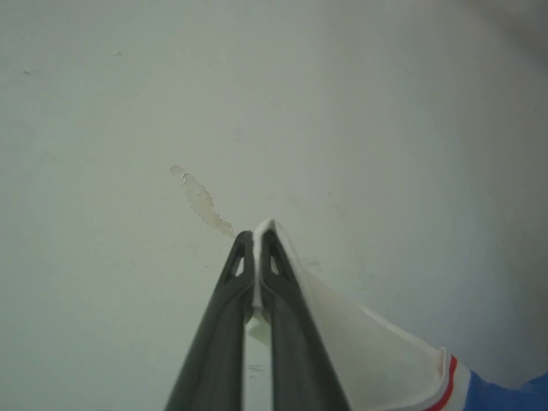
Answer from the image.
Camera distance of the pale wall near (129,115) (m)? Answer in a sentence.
The estimated depth of the pale wall near (129,115) from the camera is 0.237 metres.

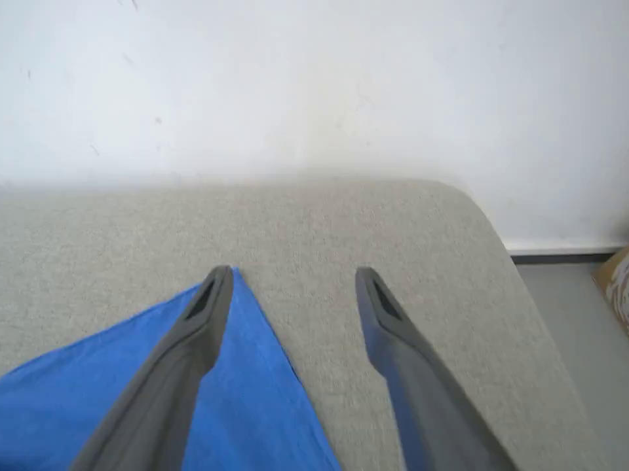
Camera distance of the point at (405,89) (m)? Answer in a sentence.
The estimated depth of the point at (405,89) from the camera is 0.446 metres.

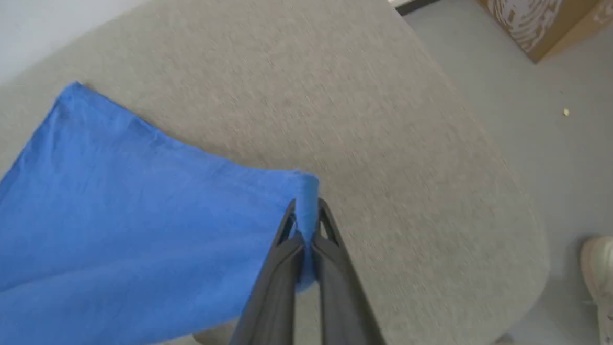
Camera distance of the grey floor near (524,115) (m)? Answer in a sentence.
The estimated depth of the grey floor near (524,115) from the camera is 0.591 metres.

